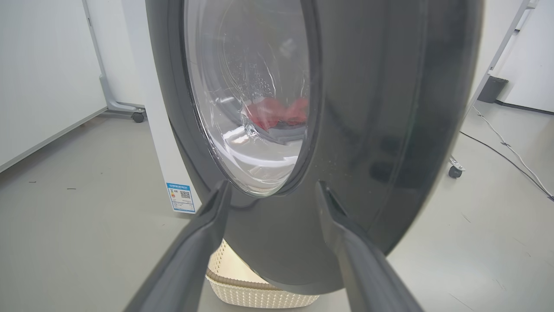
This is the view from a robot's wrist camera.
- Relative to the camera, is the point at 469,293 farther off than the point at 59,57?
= no
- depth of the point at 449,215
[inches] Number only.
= 30.9
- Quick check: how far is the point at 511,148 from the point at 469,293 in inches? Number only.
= 59.0
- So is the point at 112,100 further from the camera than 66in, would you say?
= no
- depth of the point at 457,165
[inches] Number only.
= 39.4
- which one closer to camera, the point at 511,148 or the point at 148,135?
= point at 148,135
